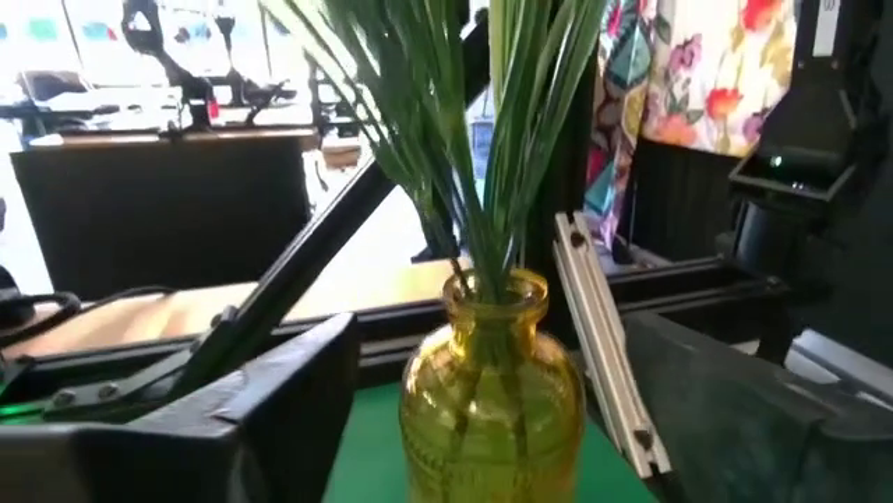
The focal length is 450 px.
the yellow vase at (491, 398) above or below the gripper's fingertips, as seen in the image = below
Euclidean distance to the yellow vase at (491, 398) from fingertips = 4 cm
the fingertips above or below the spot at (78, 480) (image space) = above
